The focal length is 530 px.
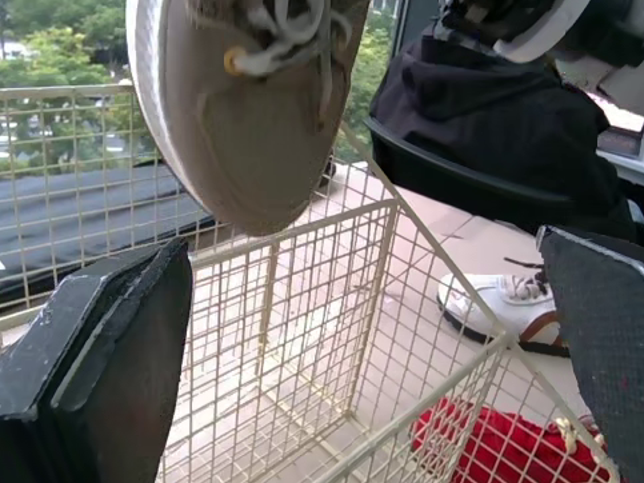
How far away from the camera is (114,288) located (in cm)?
7.3

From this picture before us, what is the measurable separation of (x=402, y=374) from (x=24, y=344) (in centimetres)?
38.2

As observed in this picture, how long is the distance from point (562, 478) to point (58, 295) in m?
0.32

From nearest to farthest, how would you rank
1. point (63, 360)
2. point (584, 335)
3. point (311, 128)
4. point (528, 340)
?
point (63, 360) → point (584, 335) → point (311, 128) → point (528, 340)

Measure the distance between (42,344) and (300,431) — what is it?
31.7 cm

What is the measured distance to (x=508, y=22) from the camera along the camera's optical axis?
0.20 meters

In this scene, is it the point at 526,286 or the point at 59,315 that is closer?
the point at 59,315

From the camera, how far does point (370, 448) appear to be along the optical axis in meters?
0.18

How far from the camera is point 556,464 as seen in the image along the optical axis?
12.15 inches

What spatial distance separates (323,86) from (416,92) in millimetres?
650

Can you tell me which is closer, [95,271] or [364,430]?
[95,271]

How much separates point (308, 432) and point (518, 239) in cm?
52.8

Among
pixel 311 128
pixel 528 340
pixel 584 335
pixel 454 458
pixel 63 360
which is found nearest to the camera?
pixel 63 360

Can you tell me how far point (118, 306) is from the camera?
7.1cm

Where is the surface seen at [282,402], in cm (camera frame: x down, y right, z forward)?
(11.3, -2.8, 37.6)

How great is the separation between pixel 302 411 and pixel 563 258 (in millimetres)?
310

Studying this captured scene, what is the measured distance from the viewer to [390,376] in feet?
1.32

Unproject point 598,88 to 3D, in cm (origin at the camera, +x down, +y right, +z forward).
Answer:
(-7.5, 13.5, 25.5)

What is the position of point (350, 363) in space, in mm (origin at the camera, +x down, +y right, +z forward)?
(89, 21, 391)

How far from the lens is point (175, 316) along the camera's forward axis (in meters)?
0.09

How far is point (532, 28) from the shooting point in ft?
0.65

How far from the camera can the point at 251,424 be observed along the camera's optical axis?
1.182 ft

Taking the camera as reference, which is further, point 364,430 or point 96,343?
point 364,430
